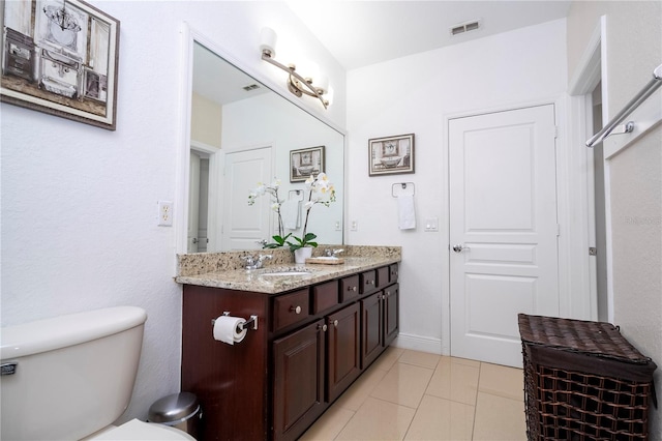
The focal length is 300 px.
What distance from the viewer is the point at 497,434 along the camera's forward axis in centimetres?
156

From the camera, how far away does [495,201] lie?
244cm

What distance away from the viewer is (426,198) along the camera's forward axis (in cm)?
267

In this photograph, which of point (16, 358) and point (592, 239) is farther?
point (592, 239)

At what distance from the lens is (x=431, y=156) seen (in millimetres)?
2678

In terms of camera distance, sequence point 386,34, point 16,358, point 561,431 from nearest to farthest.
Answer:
1. point 16,358
2. point 561,431
3. point 386,34

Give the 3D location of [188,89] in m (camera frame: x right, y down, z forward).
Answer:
(-0.69, -0.63, 1.46)

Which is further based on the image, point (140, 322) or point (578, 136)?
point (578, 136)

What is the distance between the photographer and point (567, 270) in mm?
2217

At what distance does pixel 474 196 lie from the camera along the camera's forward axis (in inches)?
99.0

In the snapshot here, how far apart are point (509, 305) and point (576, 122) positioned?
1.45 meters

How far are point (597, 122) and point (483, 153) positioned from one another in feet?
3.14

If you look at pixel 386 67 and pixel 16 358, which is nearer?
pixel 16 358

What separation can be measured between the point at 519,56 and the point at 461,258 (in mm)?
1695

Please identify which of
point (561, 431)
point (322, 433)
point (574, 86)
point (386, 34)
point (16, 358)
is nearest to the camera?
point (16, 358)

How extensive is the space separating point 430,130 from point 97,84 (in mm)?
2377

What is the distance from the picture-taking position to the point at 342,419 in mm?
1663

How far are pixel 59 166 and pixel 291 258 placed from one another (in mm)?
1448

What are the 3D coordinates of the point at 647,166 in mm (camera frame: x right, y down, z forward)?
(1071, -184, 1023)

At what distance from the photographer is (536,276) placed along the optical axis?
231 cm

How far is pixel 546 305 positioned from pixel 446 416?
4.01 ft

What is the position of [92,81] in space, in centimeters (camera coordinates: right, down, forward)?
(-88, -51, 111)

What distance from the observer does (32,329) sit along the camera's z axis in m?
0.88
